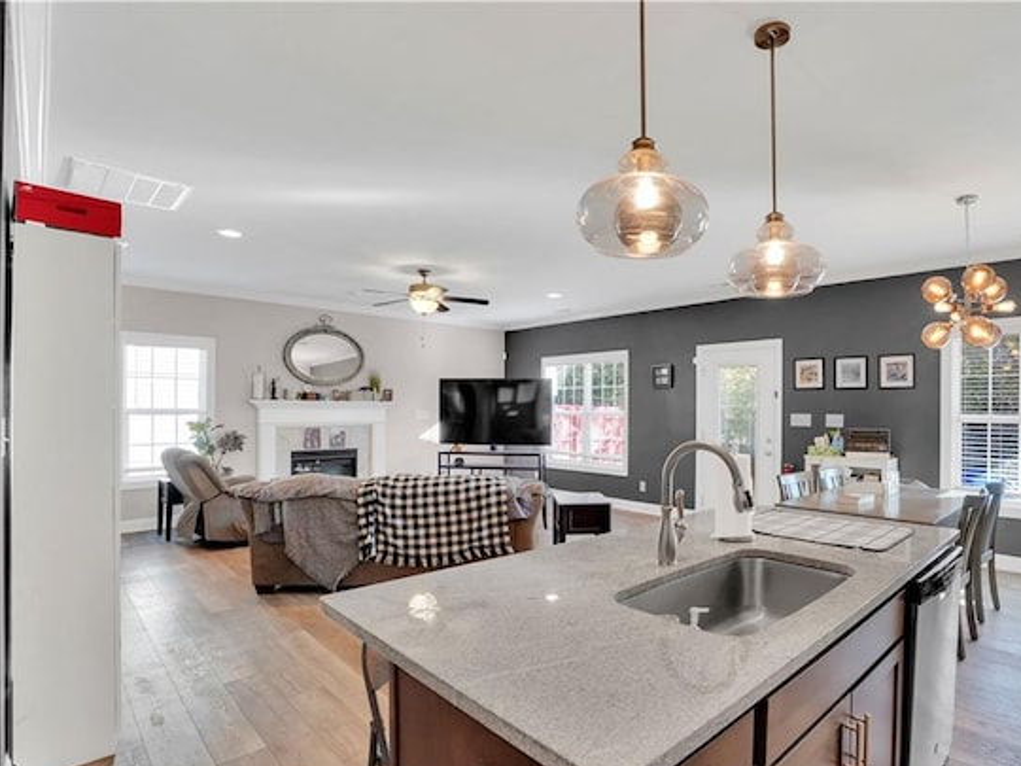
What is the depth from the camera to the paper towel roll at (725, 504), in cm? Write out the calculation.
Edge pixels: (733, 453), (733, 541)
Actual span across the view: about 29.2 cm
Apparent span = 541 - 453 = 88 px
Focal length: about 590 px
Depth = focal length * actual span / apparent span = 590 * 29.2 / 88 = 195.8 cm
